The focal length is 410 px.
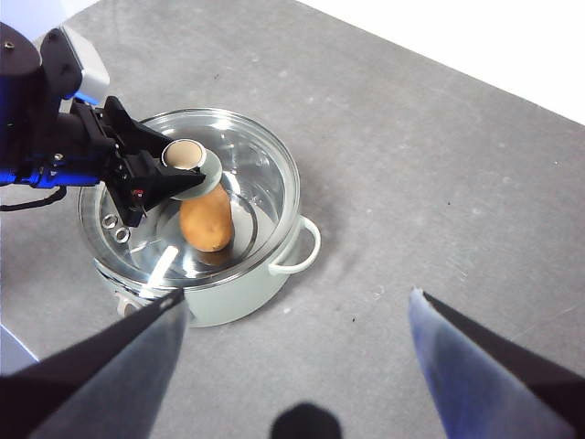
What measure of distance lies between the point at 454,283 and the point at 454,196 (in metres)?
0.14

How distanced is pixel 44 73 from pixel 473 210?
0.55m

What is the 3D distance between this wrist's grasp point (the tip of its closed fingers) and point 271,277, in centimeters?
32.9

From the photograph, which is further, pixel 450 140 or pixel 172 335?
pixel 450 140

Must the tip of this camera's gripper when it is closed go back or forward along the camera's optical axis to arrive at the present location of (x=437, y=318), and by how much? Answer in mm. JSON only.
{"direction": "back", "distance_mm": 25}

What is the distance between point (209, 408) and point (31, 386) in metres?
0.45

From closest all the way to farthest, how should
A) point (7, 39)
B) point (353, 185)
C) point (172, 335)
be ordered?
point (172, 335)
point (7, 39)
point (353, 185)

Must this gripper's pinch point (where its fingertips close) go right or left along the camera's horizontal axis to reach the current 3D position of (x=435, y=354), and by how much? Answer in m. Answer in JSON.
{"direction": "right", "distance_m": 0.037}

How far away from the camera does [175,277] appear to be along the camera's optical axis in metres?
0.43

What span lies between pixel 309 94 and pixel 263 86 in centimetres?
8.3

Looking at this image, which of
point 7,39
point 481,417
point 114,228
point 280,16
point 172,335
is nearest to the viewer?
point 481,417

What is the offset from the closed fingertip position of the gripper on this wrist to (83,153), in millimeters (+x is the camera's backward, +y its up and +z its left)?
(-213, 80, 181)

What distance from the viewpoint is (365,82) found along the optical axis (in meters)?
0.75

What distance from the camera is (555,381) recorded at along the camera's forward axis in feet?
0.25

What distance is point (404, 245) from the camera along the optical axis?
1.912 feet

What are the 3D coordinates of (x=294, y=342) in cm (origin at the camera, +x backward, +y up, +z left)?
(-50.9, -15.3, 0.6)

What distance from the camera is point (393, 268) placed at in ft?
1.85

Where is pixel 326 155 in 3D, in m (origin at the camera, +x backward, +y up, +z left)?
(-0.660, 0.100, -0.043)

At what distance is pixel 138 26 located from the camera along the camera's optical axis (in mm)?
808

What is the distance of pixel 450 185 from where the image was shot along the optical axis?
2.091ft

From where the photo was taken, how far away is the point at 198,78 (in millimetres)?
741

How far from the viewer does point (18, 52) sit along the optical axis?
0.28m

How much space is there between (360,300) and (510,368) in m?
0.46

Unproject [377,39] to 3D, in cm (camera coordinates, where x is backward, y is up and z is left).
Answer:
(-81.4, 35.1, -15.3)

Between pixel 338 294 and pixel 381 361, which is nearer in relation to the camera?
pixel 381 361

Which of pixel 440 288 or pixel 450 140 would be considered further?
pixel 450 140

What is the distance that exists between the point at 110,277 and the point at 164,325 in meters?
0.35
